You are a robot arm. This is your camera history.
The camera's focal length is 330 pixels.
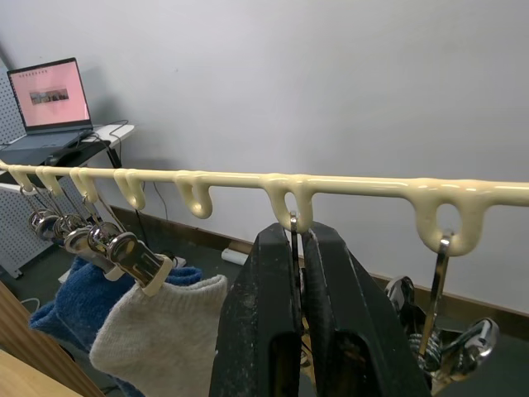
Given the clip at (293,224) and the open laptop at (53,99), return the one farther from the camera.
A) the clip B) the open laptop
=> B
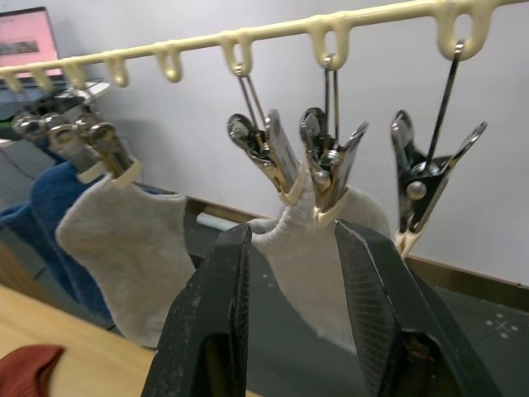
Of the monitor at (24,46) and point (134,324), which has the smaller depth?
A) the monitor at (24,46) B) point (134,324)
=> B
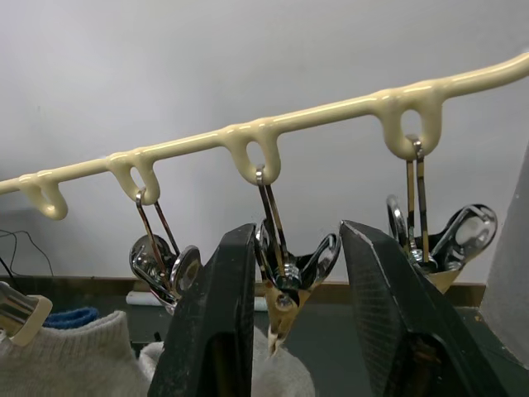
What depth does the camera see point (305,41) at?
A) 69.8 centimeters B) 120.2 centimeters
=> A
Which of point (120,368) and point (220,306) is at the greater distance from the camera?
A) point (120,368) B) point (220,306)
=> A
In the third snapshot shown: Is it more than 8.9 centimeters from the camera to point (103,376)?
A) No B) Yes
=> B
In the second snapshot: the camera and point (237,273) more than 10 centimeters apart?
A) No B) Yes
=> A
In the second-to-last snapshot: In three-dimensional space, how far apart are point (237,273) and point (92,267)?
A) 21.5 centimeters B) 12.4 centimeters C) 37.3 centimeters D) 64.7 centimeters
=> A
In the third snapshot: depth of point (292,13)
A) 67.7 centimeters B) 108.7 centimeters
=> A
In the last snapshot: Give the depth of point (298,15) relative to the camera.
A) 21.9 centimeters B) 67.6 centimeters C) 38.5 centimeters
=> B
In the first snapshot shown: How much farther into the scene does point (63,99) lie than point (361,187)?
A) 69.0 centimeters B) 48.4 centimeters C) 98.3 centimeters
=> C
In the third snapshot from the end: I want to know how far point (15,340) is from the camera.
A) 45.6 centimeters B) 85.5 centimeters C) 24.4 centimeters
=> A
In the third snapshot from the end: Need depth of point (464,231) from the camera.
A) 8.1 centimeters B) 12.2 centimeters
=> A
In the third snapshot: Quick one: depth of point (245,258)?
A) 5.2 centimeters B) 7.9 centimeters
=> B
